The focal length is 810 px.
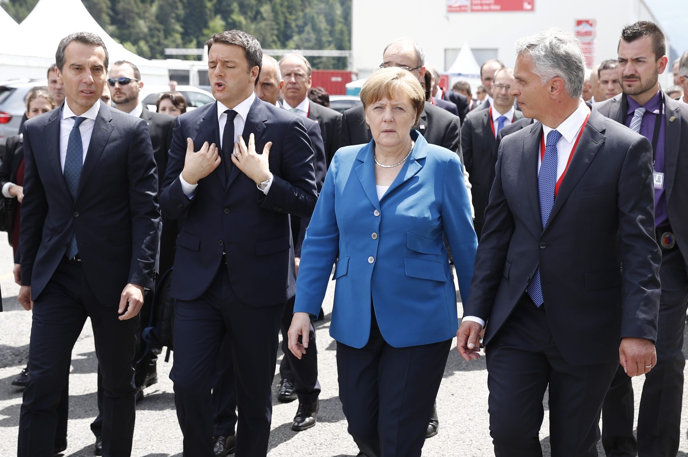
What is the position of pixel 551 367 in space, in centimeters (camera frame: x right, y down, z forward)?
(86, 58, 337)

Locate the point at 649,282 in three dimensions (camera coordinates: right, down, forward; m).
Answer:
(1.17, 0.21, 3.10)

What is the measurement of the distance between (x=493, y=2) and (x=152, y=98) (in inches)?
1882

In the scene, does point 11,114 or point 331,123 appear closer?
point 331,123

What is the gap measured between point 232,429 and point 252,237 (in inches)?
56.0

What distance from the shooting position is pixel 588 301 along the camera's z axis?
3.25 m

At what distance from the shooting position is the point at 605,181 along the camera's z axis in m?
3.19

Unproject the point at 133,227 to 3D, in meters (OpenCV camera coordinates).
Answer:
(-1.09, -0.01, 4.21)

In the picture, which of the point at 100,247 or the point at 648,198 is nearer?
the point at 648,198

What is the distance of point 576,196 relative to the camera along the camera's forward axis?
10.5 ft

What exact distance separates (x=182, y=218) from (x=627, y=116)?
10.5 ft

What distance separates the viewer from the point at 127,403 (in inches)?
168

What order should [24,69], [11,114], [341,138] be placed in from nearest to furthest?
[341,138] → [11,114] → [24,69]

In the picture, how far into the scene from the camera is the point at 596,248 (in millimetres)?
3230

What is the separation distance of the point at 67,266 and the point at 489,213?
210cm

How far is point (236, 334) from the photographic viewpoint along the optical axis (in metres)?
4.01

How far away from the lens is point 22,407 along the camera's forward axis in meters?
3.90

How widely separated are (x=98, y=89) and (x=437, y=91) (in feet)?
24.5

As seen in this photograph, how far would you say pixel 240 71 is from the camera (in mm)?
4048

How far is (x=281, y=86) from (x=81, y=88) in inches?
87.2

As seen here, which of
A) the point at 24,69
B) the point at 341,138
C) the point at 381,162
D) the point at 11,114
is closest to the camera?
the point at 381,162

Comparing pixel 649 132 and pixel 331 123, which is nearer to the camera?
pixel 649 132

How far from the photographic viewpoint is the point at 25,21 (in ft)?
60.6
